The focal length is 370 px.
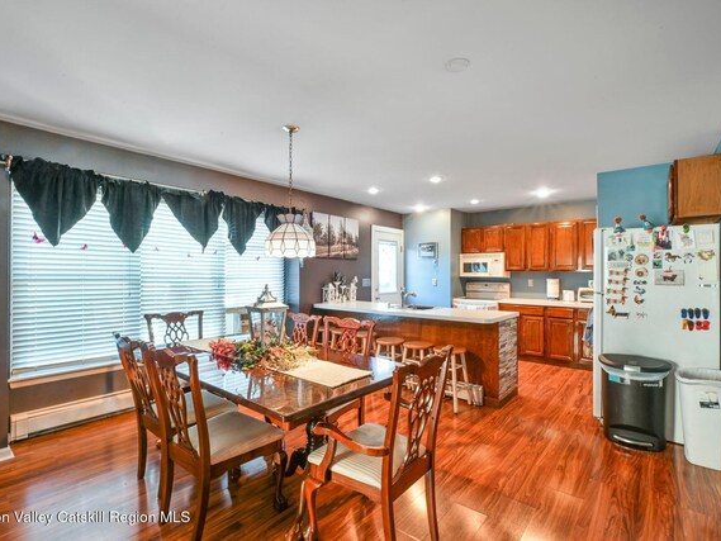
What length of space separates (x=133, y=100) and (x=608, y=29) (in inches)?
107

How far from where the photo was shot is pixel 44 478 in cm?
236

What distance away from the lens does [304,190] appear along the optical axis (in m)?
4.83

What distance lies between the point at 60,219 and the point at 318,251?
2.69 meters

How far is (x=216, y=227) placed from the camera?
3.84 m

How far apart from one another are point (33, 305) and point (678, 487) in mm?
4702

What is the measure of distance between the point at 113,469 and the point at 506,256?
18.2ft

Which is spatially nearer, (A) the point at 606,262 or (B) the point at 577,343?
(A) the point at 606,262

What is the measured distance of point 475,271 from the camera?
6.21 meters

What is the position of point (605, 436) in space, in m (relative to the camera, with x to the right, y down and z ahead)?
(1.94, 1.31, 2.91)

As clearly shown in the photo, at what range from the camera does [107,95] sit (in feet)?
7.63

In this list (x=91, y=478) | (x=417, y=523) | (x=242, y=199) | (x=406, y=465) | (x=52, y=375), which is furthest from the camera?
(x=242, y=199)

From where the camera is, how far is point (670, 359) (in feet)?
9.31

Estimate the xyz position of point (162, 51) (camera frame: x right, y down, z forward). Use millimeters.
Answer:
(-999, -1108, 1856)

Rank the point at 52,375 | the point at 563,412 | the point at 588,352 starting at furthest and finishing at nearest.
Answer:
1. the point at 588,352
2. the point at 563,412
3. the point at 52,375

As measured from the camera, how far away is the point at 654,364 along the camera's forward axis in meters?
2.72

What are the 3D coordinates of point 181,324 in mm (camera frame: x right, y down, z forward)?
(-1649, 502, 3392)

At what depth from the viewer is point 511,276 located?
6191mm

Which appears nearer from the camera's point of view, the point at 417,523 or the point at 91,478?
the point at 417,523

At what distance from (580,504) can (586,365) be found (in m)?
3.39

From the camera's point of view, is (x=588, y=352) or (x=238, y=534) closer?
(x=238, y=534)

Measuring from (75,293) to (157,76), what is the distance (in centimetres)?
205

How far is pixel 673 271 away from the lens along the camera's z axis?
280 centimetres
